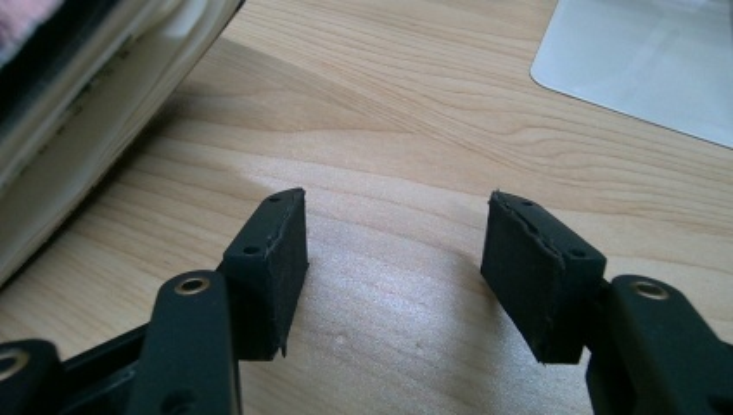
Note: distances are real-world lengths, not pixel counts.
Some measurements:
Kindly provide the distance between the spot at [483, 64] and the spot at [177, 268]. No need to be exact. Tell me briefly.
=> Roughly 15cm in a straight line.
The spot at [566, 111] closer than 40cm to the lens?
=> Yes.
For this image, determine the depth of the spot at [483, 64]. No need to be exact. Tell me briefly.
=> Estimated at 17cm.
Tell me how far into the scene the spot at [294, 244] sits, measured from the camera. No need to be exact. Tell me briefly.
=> Its depth is about 8cm.
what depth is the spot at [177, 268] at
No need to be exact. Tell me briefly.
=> About 10cm from the camera.
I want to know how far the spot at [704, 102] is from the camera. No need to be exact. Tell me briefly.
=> Close to 16cm.
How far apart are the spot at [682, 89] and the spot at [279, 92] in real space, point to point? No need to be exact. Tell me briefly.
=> approx 17cm
